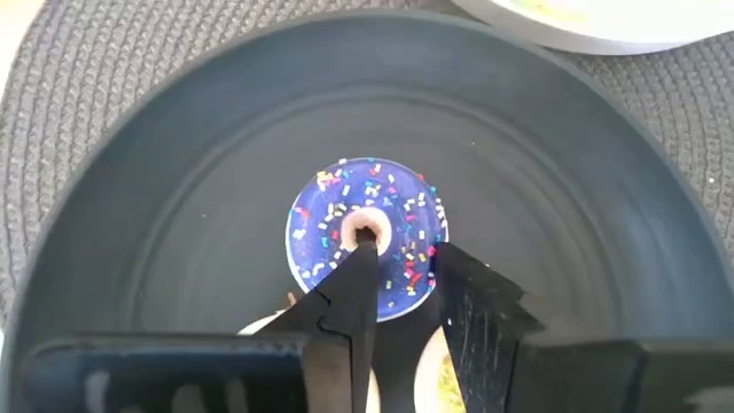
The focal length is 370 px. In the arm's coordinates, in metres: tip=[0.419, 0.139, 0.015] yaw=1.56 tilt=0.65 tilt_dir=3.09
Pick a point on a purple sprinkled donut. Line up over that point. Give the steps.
Purple sprinkled donut: pixel (365, 236)
Spot straight below the gripper: (403, 268)
Error right in the image ≈ -0.011 m
Error up in the image ≈ 0.009 m
Image right, in the arm's axes = (cos(yaw), sin(yaw)) = (cos(1.56), sin(1.56)) = (0.011, 1.000)
Image up, in the arm's axes = (-sin(yaw), cos(yaw)) = (-1.000, 0.011)
Move = error right × image right + error up × image up = -0.011 × (0.011, 1.000) + 0.009 × (-1.000, 0.011) = (-0.009, -0.011) m
New position = tip + move = (0.419, 0.139) + (-0.009, -0.011) = (0.410, 0.128) m
Distance to move = √((-0.009)² + (-0.011)²) = 0.014 m
Lined up before the move (within 0.02 m)? 0.014 < 0.02, so yes
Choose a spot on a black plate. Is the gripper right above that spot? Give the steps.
Black plate: pixel (139, 231)
Spot straight below the gripper: (403, 268)
Error right in the image ≈ -0.082 m
Error up in the image ≈ 0.011 m
Image right, in the arm's axes = (cos(yaw), sin(yaw)) = (cos(1.56), sin(1.56)) = (0.011, 1.000)
Image up, in the arm's axes = (-sin(yaw), cos(yaw)) = (-1.000, 0.011)
Move = error right × image right + error up × image up = -0.082 × (0.011, 1.000) + 0.011 × (-1.000, 0.011) = (-0.012, -0.082) m
New position = tip + move = (0.419, 0.139) + (-0.012, -0.082) = (0.407, 0.057) m
Distance to move = √((-0.012)² + (-0.082)²) = 0.083 m
Lined up (within 0.02 m)? 0.083 ≥ 0.02, so no
